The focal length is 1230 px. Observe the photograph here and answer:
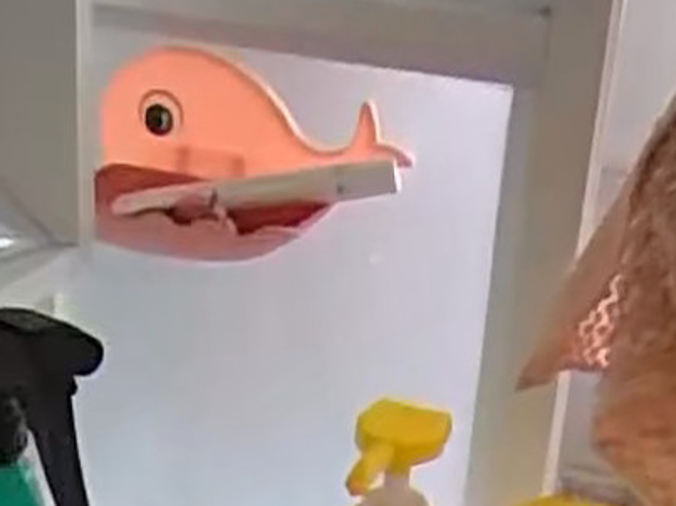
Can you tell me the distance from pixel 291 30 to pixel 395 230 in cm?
10.9

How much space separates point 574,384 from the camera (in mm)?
603

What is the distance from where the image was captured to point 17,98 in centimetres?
82.1

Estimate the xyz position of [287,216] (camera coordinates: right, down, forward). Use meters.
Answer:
(-0.024, -0.017, 0.601)

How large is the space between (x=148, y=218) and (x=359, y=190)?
102mm

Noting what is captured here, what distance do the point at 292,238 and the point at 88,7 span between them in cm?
14.5

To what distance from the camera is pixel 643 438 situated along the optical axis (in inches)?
19.77

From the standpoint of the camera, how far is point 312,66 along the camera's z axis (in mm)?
598

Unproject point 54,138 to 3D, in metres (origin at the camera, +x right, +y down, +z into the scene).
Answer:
(-0.198, -0.080, 0.884)

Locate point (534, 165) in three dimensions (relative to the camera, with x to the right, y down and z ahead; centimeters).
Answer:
(9.1, -4.1, 56.5)

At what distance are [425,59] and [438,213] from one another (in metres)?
0.082

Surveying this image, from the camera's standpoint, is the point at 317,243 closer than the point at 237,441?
Yes

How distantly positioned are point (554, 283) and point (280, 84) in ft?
0.553

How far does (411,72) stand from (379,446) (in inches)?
9.07

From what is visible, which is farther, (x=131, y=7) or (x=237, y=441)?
(x=237, y=441)

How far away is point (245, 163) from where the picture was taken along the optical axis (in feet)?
2.107

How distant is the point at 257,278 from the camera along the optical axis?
595 mm

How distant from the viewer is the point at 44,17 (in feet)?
2.306

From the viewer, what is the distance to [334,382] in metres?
0.659

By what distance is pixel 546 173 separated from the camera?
569 millimetres

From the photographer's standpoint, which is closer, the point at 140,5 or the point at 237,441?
the point at 140,5
